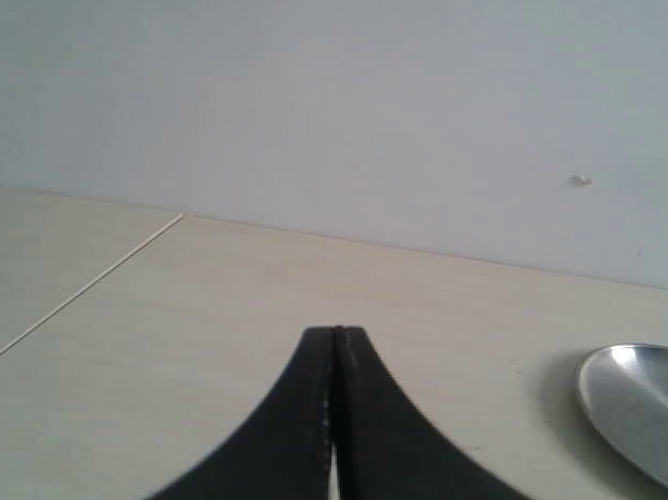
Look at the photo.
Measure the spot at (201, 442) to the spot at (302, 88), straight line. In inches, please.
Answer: ~16.5 in
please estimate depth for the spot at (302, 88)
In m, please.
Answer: ~0.634 m
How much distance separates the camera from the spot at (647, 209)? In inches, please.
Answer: ~24.6 in
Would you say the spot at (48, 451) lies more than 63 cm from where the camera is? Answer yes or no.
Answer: no
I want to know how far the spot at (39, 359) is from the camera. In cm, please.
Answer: ~46.2 cm
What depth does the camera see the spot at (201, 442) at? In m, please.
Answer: ~0.389 m
